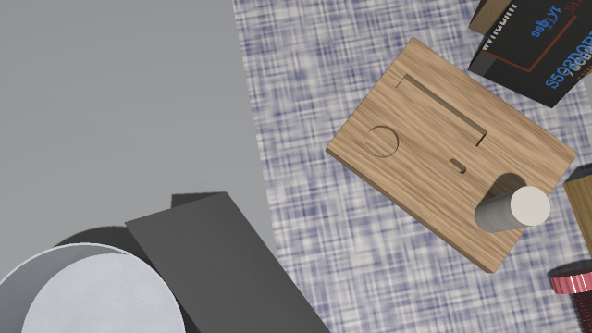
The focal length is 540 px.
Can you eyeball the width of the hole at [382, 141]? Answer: 2 cm
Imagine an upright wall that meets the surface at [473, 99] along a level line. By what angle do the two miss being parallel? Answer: 90 degrees
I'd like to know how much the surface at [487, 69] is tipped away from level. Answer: 70 degrees
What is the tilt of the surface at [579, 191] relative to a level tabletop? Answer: 90 degrees
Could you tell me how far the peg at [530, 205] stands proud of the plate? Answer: 6 cm
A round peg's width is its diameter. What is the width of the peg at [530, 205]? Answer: 2 cm
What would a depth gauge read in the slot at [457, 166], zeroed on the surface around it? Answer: 1 cm
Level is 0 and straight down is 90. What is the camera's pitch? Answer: 79 degrees
